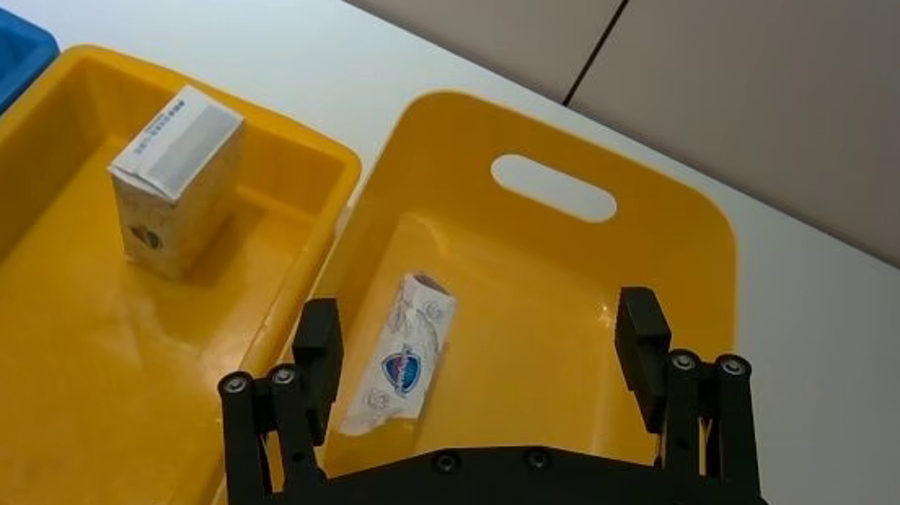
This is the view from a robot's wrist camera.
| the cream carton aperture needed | 0.051 m |
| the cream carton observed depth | 0.293 m |
